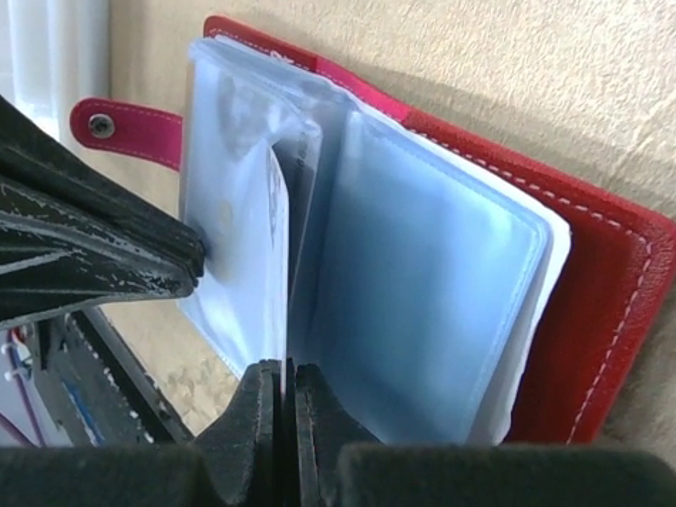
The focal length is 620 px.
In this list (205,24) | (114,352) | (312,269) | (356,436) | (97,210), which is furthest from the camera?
(114,352)

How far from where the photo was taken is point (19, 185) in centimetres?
15.7

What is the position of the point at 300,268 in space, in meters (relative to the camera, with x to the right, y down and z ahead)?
(-0.009, 0.004, 0.149)

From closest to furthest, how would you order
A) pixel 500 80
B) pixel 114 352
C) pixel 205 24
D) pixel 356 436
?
pixel 356 436 < pixel 500 80 < pixel 205 24 < pixel 114 352

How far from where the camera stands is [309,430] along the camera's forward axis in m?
0.090

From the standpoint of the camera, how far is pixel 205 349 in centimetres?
25.8

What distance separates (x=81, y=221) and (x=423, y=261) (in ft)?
0.316

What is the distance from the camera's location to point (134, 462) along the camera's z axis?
0.110 ft

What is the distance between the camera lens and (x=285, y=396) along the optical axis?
10.9 cm

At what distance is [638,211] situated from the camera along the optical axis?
10.4 centimetres

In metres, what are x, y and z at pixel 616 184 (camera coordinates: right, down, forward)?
(0.049, -0.012, 0.112)

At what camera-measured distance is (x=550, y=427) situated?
121 millimetres

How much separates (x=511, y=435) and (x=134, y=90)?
0.211 meters

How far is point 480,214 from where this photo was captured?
11.2 centimetres

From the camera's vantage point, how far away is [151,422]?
33.2 cm

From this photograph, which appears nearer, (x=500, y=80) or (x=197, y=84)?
(x=500, y=80)

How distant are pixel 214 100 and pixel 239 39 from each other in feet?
0.085

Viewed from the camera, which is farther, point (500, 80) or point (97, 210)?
point (97, 210)

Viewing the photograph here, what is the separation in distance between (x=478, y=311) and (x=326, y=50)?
8.4 centimetres

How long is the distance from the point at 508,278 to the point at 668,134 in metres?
0.034

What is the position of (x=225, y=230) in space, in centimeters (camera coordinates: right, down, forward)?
(-3.3, -0.7, 18.0)

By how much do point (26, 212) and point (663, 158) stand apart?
145 mm

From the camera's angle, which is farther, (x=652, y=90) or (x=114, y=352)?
(x=114, y=352)
